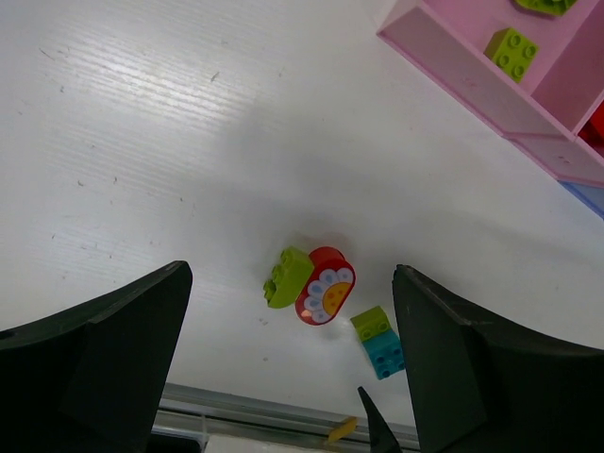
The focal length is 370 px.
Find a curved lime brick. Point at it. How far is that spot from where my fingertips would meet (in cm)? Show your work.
Where the fingertips would meet: pixel (286, 271), depth ~ 14.9 cm
Curved lime brick: pixel (290, 276), depth ~ 30.0 cm
Ahead = object depth - fingertip depth = 30.0 - 14.9 = 15.1 cm
Right of the fingertips ~ -0.3 cm
Down from the fingertips ~ 2.1 cm
Straight-line distance = sqrt(ahead**2 + right**2 + down**2) = sqrt(15.1**2 + (-0.3)**2 + 2.1**2) = 15.2 cm
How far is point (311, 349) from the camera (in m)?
0.358
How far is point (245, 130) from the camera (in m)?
0.294
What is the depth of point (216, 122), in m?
0.289
